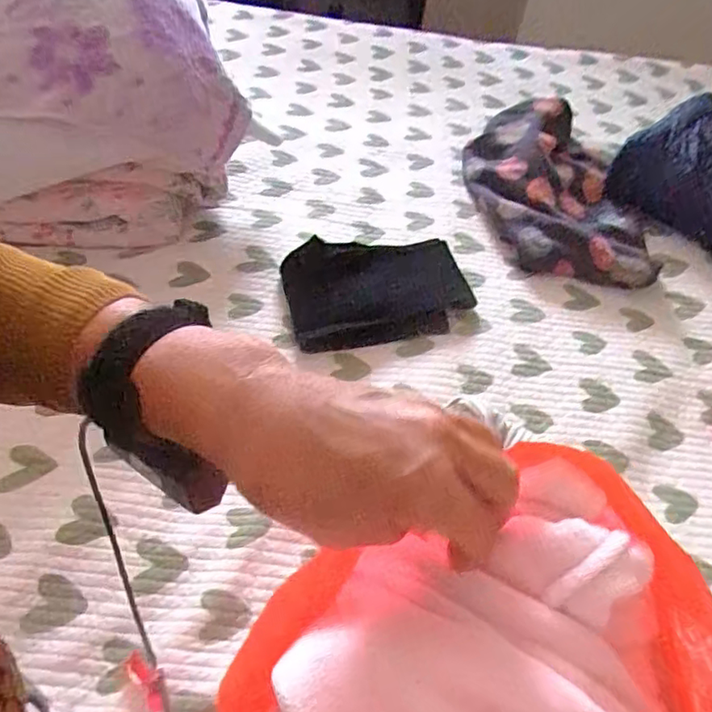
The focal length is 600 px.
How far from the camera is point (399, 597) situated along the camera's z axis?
0.949 feet

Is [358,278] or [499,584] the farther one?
[358,278]

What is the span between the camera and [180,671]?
500 mm

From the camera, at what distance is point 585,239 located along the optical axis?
0.842m

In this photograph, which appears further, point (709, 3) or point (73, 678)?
point (709, 3)

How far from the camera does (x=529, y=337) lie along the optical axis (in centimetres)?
77.9

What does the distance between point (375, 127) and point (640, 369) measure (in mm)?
640

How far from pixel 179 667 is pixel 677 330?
2.344ft

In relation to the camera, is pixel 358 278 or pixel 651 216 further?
pixel 651 216

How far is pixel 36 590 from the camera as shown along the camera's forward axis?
52.9cm

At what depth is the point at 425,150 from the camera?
103.8 centimetres

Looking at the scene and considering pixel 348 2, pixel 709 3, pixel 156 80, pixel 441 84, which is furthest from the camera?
pixel 348 2

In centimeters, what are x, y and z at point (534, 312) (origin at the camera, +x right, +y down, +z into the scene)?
(24.1, -6.0, 80.9)

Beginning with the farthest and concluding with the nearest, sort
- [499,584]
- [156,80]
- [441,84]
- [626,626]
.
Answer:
[441,84] → [156,80] → [626,626] → [499,584]

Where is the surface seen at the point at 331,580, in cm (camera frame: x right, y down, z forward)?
(-1.3, 11.5, 30.7)

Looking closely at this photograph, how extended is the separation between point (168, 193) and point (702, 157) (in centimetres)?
78.2

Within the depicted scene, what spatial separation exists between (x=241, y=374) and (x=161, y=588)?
0.377 metres

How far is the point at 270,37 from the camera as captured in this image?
50.16 inches

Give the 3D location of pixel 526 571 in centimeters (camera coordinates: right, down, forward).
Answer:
(8.1, 10.2, 28.3)

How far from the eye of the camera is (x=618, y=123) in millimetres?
1200

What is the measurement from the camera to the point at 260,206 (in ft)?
2.953

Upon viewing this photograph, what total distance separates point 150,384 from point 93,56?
0.558 metres

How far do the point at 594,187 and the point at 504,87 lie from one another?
384 mm
